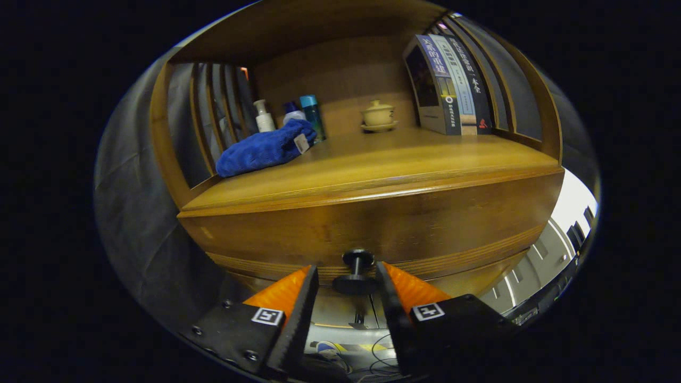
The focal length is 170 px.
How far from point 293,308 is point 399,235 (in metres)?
0.094

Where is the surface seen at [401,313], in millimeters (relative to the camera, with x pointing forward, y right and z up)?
(64, 28, -64)

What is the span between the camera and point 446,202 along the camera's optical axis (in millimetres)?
108

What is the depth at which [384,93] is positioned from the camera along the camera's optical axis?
0.373m

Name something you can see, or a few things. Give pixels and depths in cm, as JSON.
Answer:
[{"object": "blue towel", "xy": [263, 149], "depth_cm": 22.7}, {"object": "countertop", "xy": [372, 165], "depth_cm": 15.2}, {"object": "lidded tea cup", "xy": [378, 114], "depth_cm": 32.0}]

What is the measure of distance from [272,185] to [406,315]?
0.522 ft

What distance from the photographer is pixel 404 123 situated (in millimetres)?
412

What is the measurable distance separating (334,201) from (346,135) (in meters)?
0.327

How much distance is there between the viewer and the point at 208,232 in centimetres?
16.6

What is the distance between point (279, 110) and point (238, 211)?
0.436 m

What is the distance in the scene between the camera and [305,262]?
158mm

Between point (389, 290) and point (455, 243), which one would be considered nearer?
point (389, 290)

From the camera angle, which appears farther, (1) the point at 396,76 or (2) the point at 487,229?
(1) the point at 396,76

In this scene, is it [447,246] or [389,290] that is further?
[447,246]

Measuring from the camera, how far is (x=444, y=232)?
12.1cm

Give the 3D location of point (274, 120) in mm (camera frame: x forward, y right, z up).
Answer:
(442, -214, 269)

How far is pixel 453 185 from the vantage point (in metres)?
0.103

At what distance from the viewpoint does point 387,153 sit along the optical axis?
0.581 feet
